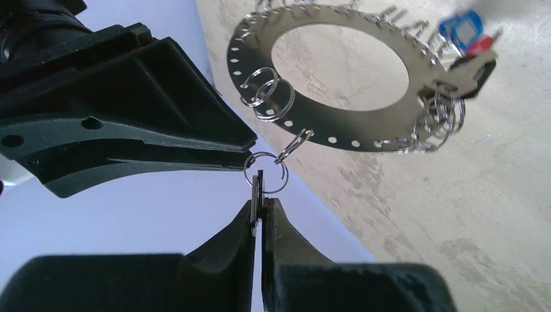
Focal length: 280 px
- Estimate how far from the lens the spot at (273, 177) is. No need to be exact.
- 78 centimeters, roughly.
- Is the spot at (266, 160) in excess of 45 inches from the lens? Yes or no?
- No
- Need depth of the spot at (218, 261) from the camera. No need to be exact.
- About 7 centimeters from the camera.
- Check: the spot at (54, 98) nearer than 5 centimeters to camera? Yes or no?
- No
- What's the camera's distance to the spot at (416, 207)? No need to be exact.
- The camera is 42 centimeters from the spot at (416, 207).
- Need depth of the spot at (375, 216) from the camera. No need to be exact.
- Its depth is about 53 centimeters.
